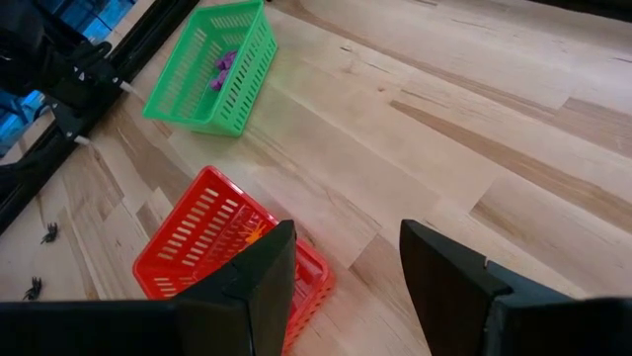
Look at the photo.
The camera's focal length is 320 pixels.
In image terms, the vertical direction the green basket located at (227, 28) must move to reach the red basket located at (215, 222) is down.
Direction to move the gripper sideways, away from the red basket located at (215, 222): right.
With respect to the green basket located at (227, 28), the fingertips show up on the right side of the frame.
